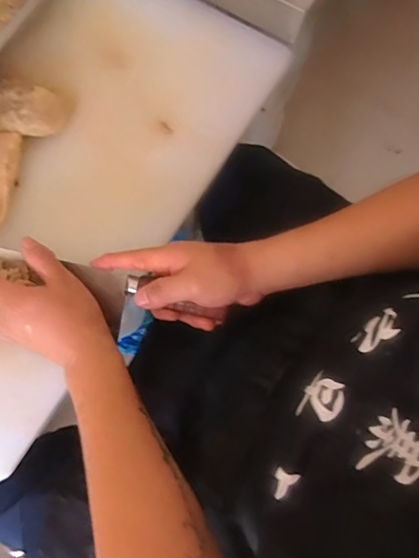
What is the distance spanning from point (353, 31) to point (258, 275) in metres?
1.520

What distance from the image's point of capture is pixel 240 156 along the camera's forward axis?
74.4 centimetres

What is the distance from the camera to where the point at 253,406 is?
1.355 feet

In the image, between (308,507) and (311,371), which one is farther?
(311,371)

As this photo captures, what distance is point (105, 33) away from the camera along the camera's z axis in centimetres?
57.7

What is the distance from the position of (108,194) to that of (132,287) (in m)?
0.149

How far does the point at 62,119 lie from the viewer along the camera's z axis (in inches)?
21.32

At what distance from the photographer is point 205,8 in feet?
1.929

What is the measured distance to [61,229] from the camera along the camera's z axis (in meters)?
0.550

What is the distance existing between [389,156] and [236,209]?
0.856 metres

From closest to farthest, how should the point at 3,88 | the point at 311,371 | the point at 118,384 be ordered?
the point at 311,371 < the point at 118,384 < the point at 3,88

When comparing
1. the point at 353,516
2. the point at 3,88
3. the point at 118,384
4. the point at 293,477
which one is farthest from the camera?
the point at 3,88

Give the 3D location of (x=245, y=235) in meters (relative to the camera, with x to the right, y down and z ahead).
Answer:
(0.059, -0.075, 0.808)

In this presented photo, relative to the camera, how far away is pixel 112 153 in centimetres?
55.1

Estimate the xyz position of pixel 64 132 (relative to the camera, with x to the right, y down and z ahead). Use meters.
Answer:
(-0.173, -0.175, 0.547)

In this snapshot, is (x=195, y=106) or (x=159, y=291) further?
(x=195, y=106)

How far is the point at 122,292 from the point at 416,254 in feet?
0.889

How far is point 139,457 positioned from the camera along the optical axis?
1.207 feet

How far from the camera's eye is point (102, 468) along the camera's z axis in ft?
1.179

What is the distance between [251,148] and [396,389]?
517mm

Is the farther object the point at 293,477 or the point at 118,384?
the point at 118,384

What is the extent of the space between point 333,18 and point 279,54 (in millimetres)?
1132

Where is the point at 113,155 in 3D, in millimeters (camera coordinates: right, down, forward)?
(-115, -148, 552)
